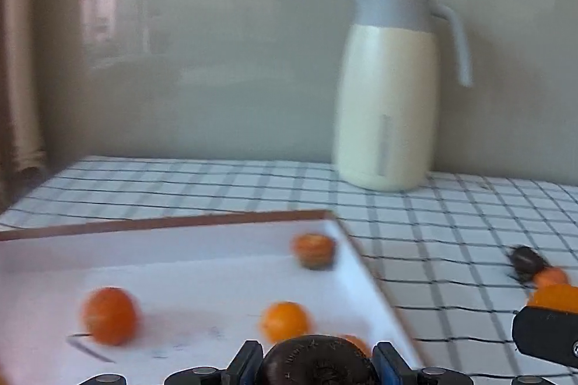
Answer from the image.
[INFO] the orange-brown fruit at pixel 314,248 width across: 38mm
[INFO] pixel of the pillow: not in this picture
